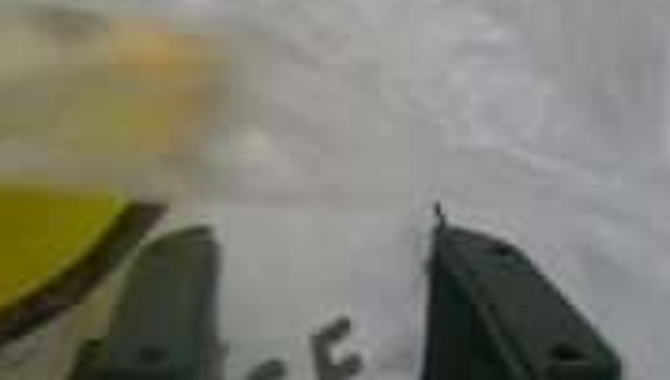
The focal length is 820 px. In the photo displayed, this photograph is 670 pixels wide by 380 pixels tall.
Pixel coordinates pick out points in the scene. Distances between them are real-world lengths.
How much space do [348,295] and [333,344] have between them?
1.3 centimetres

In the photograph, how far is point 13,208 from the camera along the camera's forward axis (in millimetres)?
116

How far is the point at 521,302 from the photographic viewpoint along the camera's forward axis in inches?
3.40

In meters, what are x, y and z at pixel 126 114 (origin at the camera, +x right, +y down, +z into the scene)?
(-0.037, -0.013, 0.143)

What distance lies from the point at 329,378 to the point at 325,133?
57mm

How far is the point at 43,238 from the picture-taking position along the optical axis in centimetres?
11.9

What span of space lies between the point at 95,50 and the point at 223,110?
0.098ft

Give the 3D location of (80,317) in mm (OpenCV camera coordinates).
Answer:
(-38, 19, 118)

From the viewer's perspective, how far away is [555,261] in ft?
0.675

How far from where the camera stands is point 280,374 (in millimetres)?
136

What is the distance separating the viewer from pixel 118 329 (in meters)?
0.080

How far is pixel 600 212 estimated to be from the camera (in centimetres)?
21.6

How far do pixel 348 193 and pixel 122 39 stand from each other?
0.056 metres

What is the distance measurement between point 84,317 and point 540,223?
0.409 feet

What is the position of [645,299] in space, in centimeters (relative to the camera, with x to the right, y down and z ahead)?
(7.7, 2.8, 21.4)

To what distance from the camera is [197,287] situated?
0.297ft

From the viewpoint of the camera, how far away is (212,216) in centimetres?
15.2

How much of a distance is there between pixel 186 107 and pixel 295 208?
0.030 m
